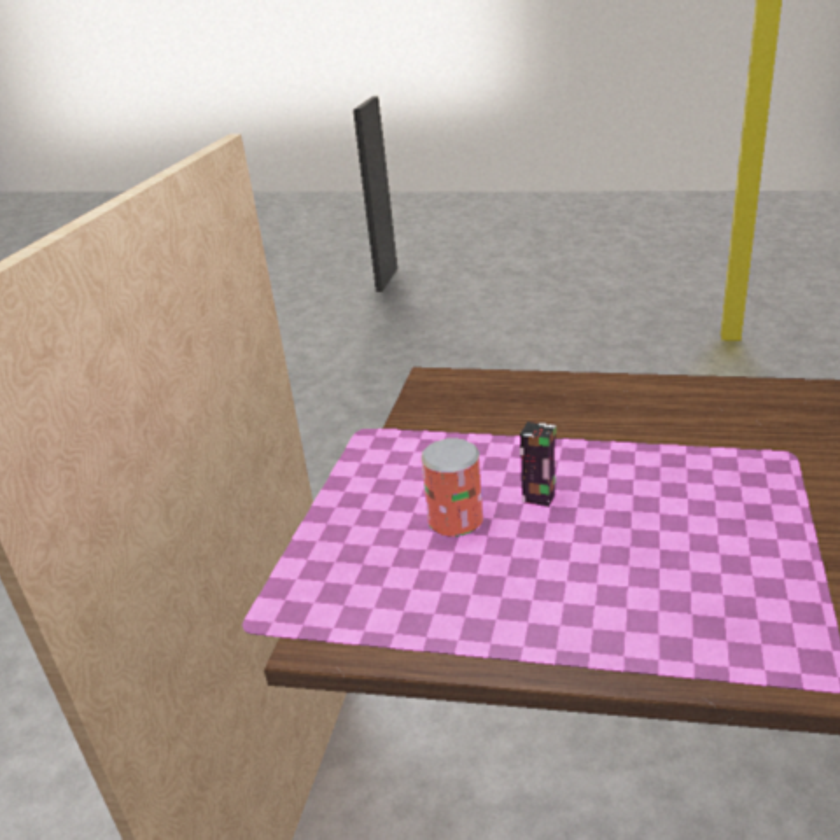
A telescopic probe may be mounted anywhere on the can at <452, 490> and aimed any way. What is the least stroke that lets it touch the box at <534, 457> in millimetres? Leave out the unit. 58
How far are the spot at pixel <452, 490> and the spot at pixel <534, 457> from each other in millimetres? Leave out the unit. 124
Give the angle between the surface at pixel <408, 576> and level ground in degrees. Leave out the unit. 0
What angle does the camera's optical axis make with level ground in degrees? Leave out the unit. 31
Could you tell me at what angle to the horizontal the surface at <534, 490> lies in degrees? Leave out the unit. 90
